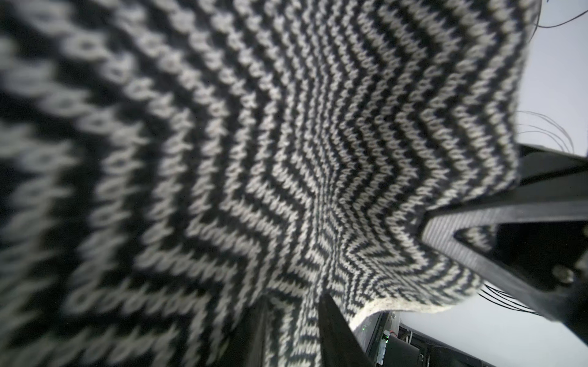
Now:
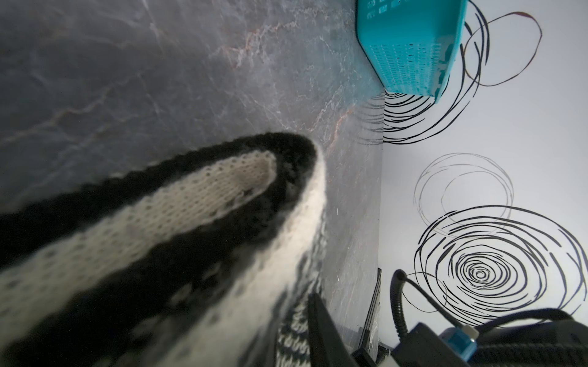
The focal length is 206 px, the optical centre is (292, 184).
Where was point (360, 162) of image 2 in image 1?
hidden
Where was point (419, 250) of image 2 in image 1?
hidden
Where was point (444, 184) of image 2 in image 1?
hidden
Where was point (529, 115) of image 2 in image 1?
out of view
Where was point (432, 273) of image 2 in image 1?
hidden
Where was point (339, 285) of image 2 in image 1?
hidden
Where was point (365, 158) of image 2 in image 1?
hidden
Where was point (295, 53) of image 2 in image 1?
out of view
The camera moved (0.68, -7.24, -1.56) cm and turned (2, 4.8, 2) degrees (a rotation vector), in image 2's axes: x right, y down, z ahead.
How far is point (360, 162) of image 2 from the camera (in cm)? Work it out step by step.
In image 1: hidden, so can't triangulate
Depth ~ 32.4 cm
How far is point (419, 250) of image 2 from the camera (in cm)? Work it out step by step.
In image 1: hidden, so can't triangulate
Depth ~ 57.1 cm
